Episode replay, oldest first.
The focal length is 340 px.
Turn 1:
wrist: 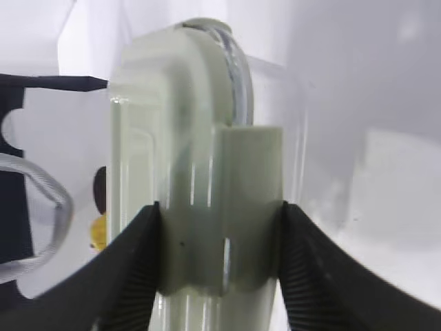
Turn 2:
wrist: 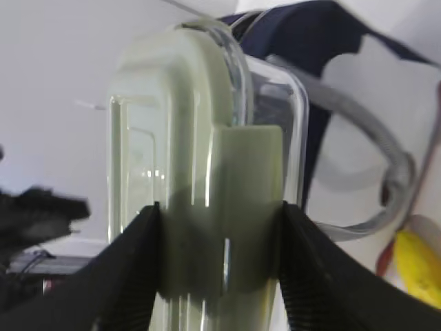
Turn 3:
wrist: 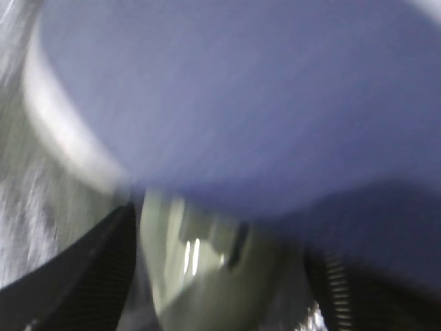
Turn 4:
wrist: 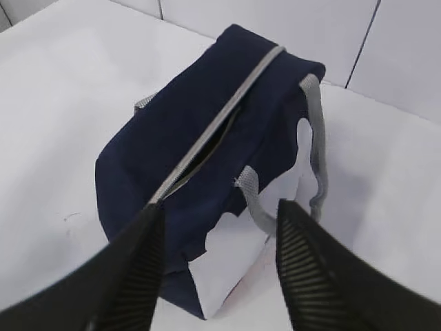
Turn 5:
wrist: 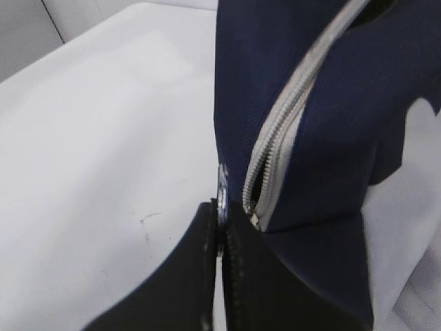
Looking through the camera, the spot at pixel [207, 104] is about 451 mm away.
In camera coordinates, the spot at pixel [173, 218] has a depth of 324 mm.
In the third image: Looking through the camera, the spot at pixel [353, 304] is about 66 mm away.
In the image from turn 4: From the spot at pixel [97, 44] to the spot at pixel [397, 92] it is 566 mm.
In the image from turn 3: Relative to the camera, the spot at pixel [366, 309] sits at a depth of 62 mm.
